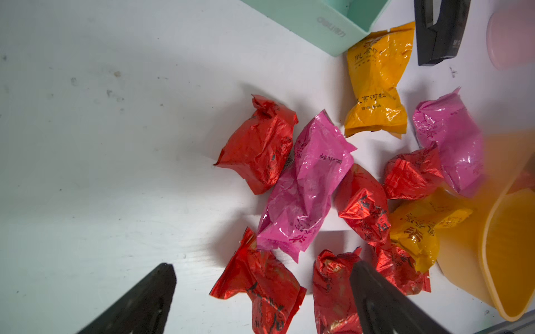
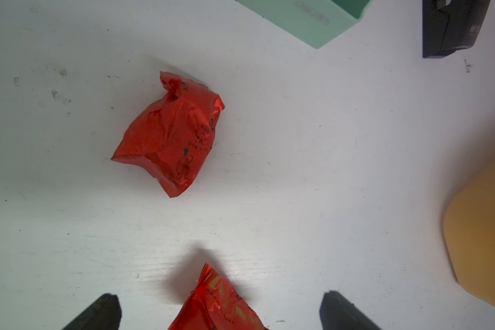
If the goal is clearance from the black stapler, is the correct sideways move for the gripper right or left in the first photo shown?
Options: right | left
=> left
